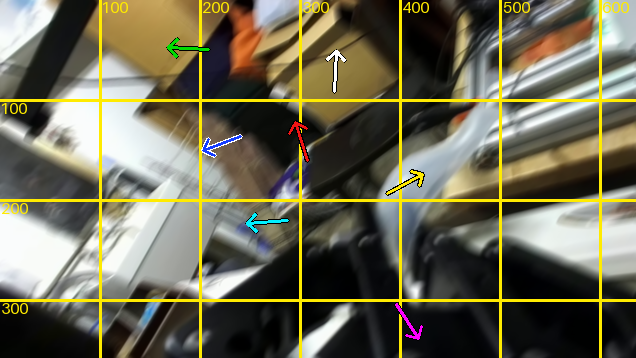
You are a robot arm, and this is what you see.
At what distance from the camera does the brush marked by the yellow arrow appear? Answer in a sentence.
The depth at the brush marked by the yellow arrow is 0.5 feet.
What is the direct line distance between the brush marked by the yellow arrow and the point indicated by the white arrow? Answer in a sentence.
The distance from the brush marked by the yellow arrow to the point indicated by the white arrow is 6.4 feet.
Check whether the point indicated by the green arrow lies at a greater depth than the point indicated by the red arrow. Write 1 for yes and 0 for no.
0
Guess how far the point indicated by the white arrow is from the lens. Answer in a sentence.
The camera is separated from the point indicated by the white arrow by 6.5 feet.
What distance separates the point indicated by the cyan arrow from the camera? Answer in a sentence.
In camera coordinates, the point indicated by the cyan arrow has a depth of 10.8 feet.
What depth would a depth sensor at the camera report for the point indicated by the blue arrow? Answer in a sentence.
The range from the camera to the point indicated by the blue arrow is 11.6 feet.
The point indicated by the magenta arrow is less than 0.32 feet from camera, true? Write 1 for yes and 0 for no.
1
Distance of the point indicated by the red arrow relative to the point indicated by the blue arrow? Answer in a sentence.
The distance of the point indicated by the blue arrow from the point indicated by the red arrow is about 3.4 feet.
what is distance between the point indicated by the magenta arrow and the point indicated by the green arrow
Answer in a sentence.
The segment joining the point indicated by the magenta arrow and the point indicated by the green arrow has a length of 8.9 feet.
